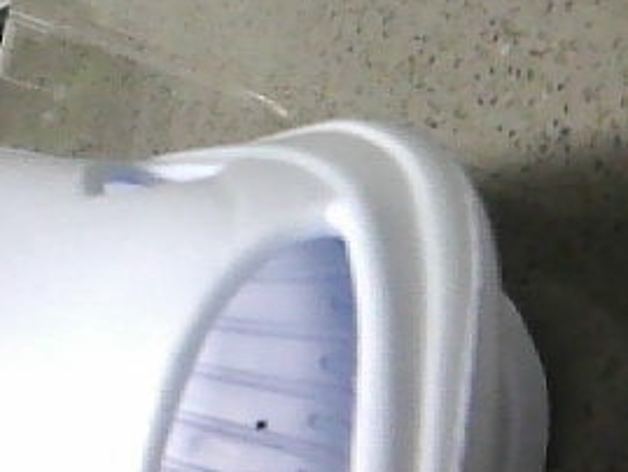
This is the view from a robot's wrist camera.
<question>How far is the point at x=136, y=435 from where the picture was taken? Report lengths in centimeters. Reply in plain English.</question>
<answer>It's about 13.2 cm away.</answer>
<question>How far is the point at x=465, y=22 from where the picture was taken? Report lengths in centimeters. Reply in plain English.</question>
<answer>It's about 29.6 cm away.</answer>
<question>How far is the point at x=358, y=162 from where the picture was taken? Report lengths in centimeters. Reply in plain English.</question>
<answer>It's about 12.5 cm away.</answer>
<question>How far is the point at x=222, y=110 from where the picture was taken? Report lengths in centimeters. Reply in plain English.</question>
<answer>It's about 42.9 cm away.</answer>
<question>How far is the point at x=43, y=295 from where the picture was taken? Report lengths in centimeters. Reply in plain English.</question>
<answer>It's about 15.5 cm away.</answer>
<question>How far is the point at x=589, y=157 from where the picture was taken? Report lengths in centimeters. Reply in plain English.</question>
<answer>It's about 23.9 cm away.</answer>
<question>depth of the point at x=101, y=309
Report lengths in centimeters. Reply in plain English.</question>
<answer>14.6 cm or so.</answer>
